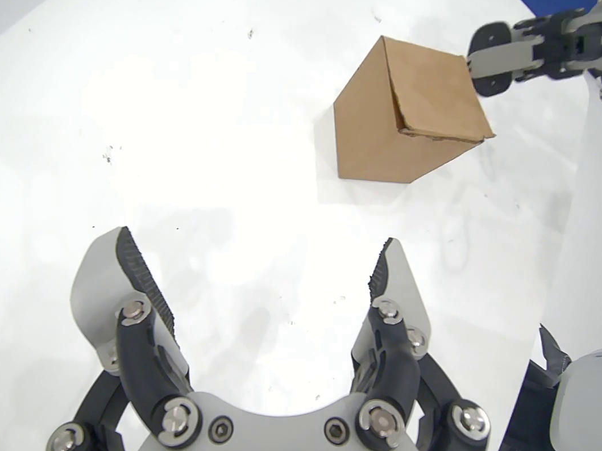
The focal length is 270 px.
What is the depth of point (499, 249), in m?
0.300
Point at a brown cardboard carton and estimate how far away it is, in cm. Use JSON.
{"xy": [407, 112], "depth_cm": 18.0}
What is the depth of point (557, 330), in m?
1.353
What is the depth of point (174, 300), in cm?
20.1
